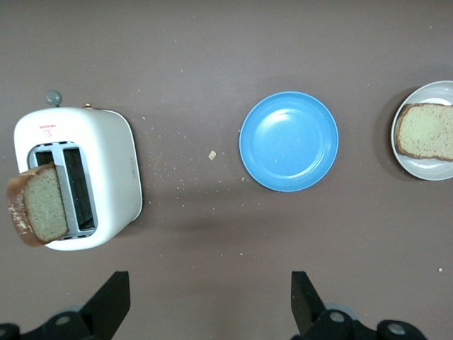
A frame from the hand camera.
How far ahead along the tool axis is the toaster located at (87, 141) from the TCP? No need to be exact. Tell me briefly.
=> Around 246 mm to go.
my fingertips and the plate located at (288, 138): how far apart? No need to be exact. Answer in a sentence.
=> Distance is 435 mm.
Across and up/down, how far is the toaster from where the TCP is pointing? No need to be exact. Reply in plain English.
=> Needs 199 mm left and 88 mm up to point at the toaster.
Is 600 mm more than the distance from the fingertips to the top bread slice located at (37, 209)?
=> yes
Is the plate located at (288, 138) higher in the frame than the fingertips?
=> Yes.
